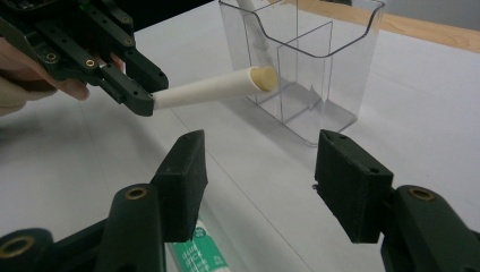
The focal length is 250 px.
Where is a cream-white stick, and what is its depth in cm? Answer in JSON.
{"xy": [253, 81], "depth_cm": 11.2}
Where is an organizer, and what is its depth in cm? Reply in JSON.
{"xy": [309, 36], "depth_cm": 19.5}
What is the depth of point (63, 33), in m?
0.17
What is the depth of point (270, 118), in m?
0.25
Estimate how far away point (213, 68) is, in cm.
34.3
